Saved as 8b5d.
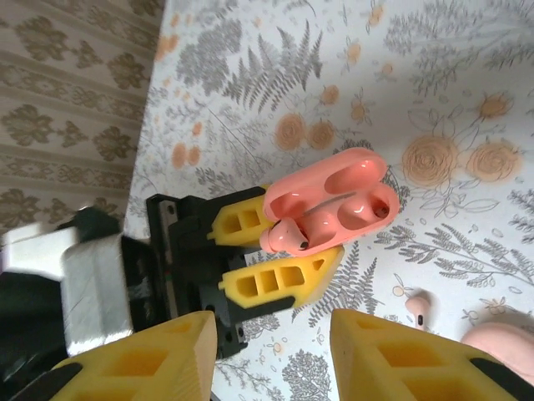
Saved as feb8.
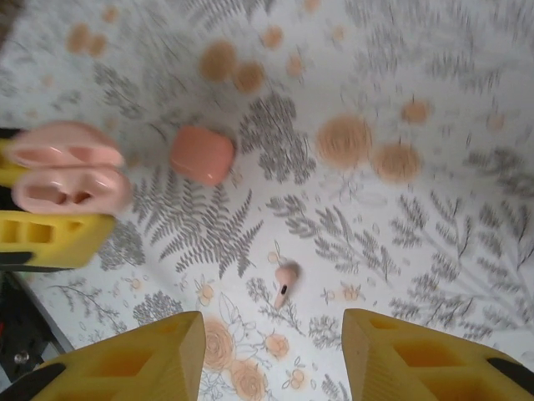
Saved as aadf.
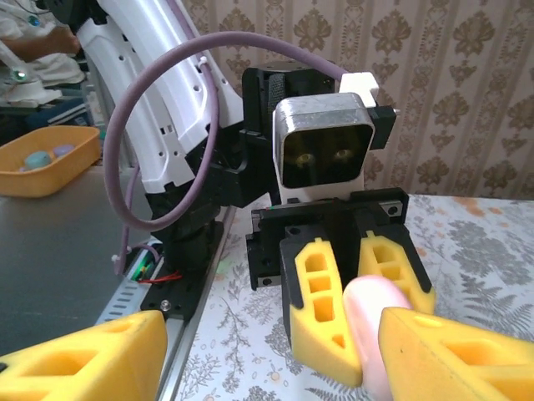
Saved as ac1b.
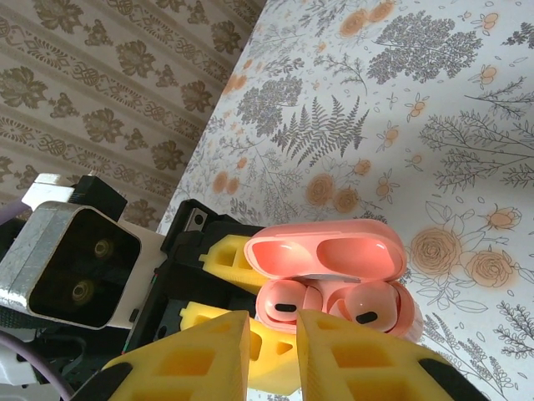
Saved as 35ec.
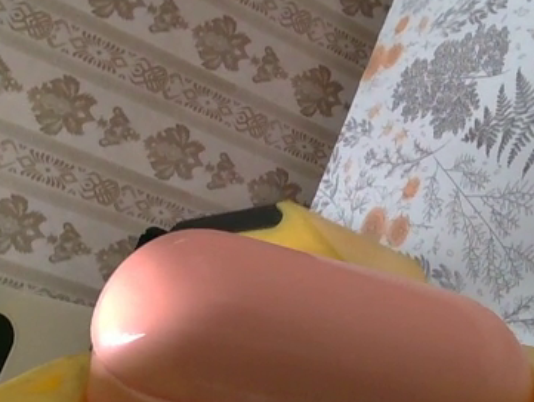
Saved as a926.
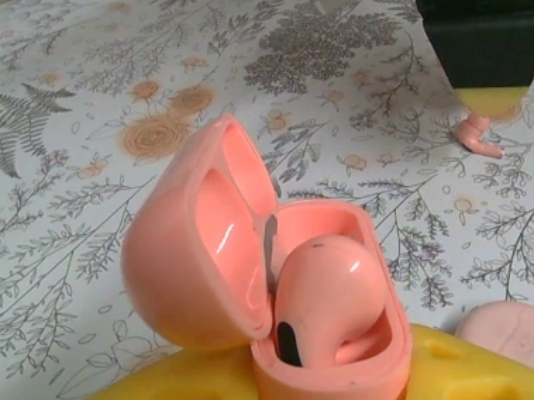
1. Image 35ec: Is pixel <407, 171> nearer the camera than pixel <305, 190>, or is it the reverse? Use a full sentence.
In the comparison between pixel <407, 171> and pixel <305, 190>, the closer to the camera is pixel <407, 171>.
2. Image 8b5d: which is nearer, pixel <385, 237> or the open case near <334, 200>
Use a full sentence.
Between pixel <385, 237> and the open case near <334, 200>, the one more in the foreground is the open case near <334, 200>.
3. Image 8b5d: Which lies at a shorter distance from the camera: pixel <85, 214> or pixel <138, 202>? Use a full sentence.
In the depth comparison of pixel <85, 214> and pixel <138, 202>, the closer one is pixel <85, 214>.
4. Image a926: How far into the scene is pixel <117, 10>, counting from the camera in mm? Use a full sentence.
The depth at pixel <117, 10> is 493 millimetres.
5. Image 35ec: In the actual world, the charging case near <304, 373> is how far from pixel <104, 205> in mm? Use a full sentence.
Going straight from the charging case near <304, 373> to pixel <104, 205> covers 634 millimetres.
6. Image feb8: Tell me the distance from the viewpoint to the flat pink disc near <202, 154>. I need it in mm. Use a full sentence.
The flat pink disc near <202, 154> is at a depth of 273 millimetres.
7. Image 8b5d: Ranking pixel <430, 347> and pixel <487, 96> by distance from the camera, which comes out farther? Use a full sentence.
Between pixel <487, 96> and pixel <430, 347>, the one that lies farther from the camera is pixel <487, 96>.
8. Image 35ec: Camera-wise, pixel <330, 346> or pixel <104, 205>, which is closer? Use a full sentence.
Weighing pixel <330, 346> against pixel <104, 205> for camera distance, the nearer is pixel <330, 346>.
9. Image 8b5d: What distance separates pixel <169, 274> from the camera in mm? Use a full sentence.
In camera coordinates, pixel <169, 274> has a depth of 178 millimetres.
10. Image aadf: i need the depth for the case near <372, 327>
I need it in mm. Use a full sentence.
The case near <372, 327> sits 124 millimetres from the camera.
